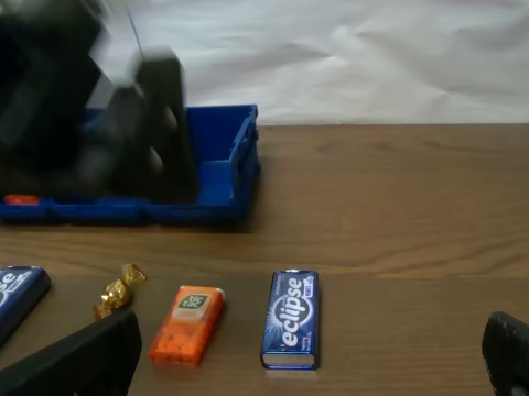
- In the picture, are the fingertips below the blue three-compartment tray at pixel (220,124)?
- Yes.
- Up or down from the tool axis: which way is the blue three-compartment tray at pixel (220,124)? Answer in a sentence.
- In the end effector's frame, the vertical direction toward the blue three-compartment tray at pixel (220,124) is down.
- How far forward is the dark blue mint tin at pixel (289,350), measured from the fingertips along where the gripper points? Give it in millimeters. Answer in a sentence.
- For the fingertips to be even with the dark blue mint tin at pixel (289,350), the arm must advance 96 mm.
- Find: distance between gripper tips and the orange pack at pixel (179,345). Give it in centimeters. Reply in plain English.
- Straight-line range from the fingertips to the orange pack at pixel (179,345): 20.3 cm.
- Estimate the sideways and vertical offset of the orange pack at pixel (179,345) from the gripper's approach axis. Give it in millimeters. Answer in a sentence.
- The in-plane displacement from the gripper axis to the orange pack at pixel (179,345) amounts to 101 mm left and 142 mm down.
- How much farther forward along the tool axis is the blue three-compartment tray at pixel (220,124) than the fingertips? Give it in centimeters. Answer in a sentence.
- The fingertips would draw even with the blue three-compartment tray at pixel (220,124) after a forward move of 39.9 cm.
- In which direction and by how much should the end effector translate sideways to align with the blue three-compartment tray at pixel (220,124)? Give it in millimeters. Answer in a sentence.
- Centering the tool tip on the blue three-compartment tray at pixel (220,124) calls for a sideways translation of 134 mm left.
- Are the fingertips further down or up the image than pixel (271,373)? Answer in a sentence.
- The fingertips are further up in the image.
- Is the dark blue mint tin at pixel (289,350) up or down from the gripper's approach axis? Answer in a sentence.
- In the gripper frame, the vertical direction toward the dark blue mint tin at pixel (289,350) is down.
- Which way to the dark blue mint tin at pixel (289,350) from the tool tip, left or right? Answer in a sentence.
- In the photo, the dark blue mint tin at pixel (289,350) is found to the left of the gripper.
